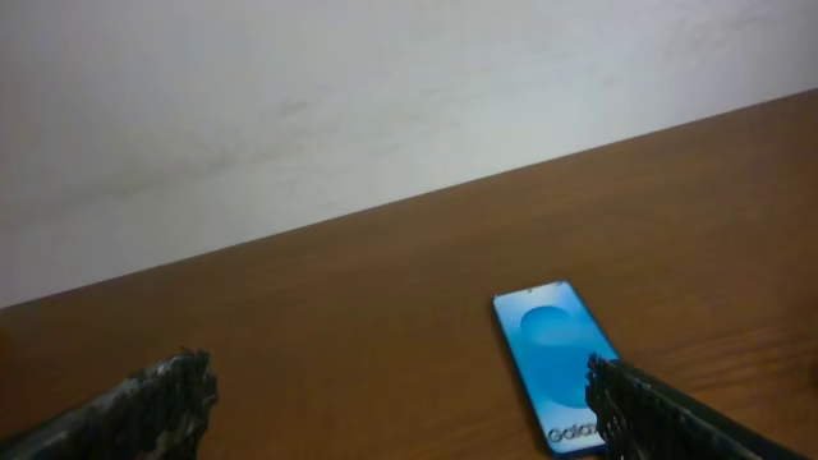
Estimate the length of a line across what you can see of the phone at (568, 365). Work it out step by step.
Real size ≈ 7.6 cm
Edges: (523, 383), (612, 348)
Apparent size = √((612 − 523)² + (383 − 348)²) = 96 px
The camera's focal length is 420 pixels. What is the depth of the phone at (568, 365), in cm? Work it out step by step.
Distance = focal length × real size / apparent size = 420 × 7.6 / 96 = 33.2 cm
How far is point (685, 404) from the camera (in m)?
0.070
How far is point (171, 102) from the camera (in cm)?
52.4
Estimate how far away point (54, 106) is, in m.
0.505
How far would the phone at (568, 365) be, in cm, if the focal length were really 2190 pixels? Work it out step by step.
Distance = focal length × real size / apparent size = 2190 × 7.6 / 96 = 173.4 cm
